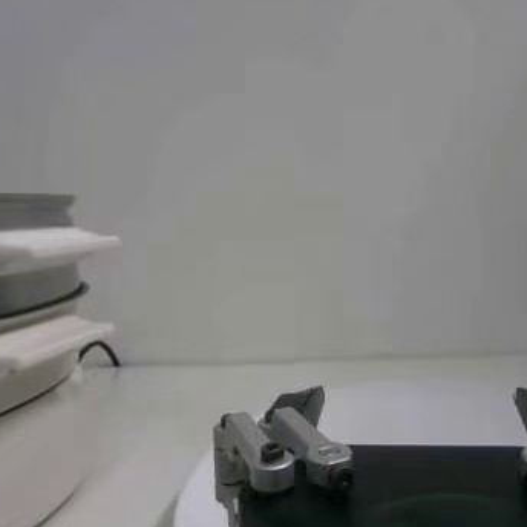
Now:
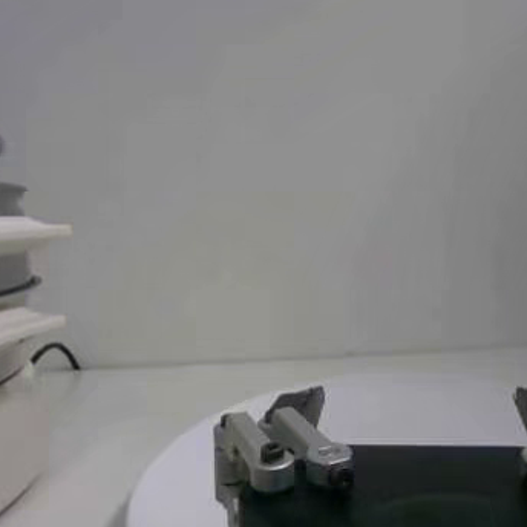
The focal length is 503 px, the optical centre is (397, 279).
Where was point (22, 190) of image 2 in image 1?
[71, 200]
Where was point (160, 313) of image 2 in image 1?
[197, 313]
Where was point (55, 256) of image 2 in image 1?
[102, 263]
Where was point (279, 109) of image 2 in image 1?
[317, 113]
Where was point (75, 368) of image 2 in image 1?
[116, 365]
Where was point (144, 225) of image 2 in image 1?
[184, 228]
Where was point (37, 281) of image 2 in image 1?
[85, 287]
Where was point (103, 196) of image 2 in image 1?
[145, 199]
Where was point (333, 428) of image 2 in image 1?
[367, 437]
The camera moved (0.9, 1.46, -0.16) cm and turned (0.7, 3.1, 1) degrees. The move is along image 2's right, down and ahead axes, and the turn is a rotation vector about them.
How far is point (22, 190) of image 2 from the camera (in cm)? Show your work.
Same point in image 1: (71, 200)
Lens distortion: too large to triangulate
Depth by eye: about 35.4 cm
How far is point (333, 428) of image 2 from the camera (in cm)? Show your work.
Same point in image 1: (367, 437)
Lens distortion: small
Without the rotation = (367, 437) rotated by (-0.7, -3.1, -1) degrees = (342, 445)
Disparity in y = 445 - 428 = 17 px
Pixels from centre = 445 - 279 = 166 px
Depth = (focal length * move down - pixels from centre * move ahead) / disparity = (503 * 1.46 - 166 * (-0.16)) / 17 = (734.38 - (-26.56)) / 17 = 760.94 / 17 = 44.8 cm
